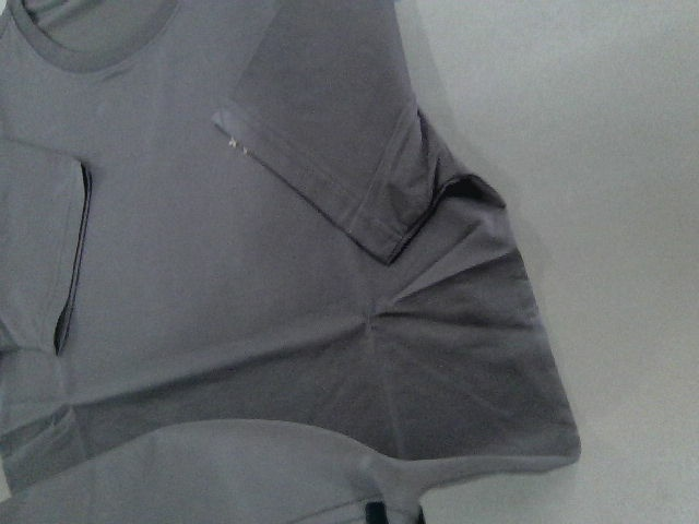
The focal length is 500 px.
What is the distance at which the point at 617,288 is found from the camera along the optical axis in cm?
29.8

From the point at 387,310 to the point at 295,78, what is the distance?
17.7 centimetres

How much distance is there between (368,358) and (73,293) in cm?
26.8

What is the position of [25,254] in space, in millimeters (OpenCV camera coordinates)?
(-292, -5, 452)

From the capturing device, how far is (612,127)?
29.6 centimetres

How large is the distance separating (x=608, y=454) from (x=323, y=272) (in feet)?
0.695

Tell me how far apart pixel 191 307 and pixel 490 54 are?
0.281 meters

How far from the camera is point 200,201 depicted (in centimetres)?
39.0

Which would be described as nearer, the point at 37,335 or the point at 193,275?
the point at 193,275

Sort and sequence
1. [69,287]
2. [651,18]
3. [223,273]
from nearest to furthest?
1. [651,18]
2. [223,273]
3. [69,287]

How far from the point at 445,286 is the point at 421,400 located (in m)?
0.078

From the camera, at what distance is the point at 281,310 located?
369 millimetres

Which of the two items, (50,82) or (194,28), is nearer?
(194,28)

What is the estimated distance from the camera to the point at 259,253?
0.374m

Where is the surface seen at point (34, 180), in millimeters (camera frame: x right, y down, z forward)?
(-280, -71, 446)

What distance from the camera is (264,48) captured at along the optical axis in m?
0.367

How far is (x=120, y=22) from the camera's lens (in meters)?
0.412

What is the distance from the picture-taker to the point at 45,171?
0.442 m

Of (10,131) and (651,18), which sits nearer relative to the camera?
(651,18)

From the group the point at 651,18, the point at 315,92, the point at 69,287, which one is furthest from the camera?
the point at 69,287

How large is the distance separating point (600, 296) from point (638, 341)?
3.3cm

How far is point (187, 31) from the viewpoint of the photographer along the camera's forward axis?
15.36 inches

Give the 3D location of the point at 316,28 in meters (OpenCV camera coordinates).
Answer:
(-0.024, -0.162, 0.352)
